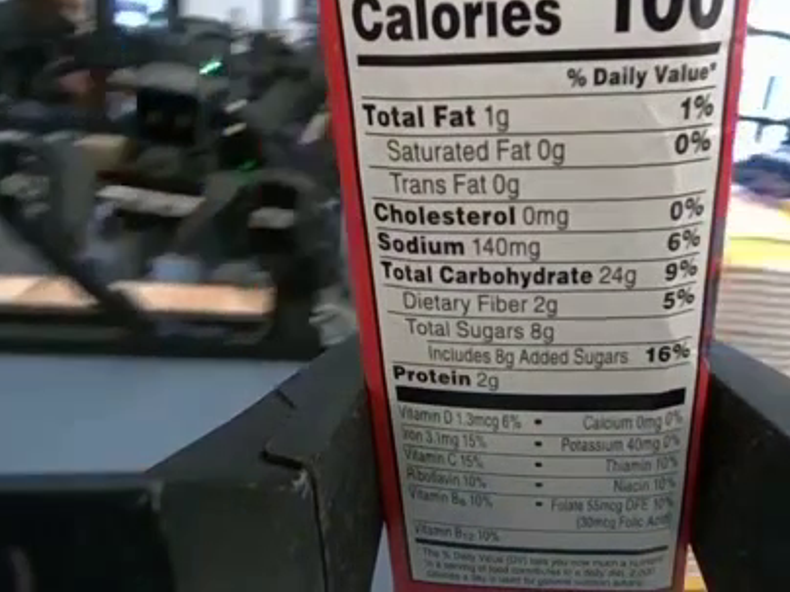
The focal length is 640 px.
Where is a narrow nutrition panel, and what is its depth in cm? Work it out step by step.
Position in the image: (538, 241)
Endpoints: (349, 240), (722, 240)
Apparent size = 722 - 349 = 373 px
Physical size ~ 4.1 cm
Distance from the camera = focal length * physical size / apparent size = 640 * 4.1 / 373 = 7.0 cm
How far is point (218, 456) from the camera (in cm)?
6.1
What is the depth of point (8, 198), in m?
0.401
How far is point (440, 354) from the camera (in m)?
0.074
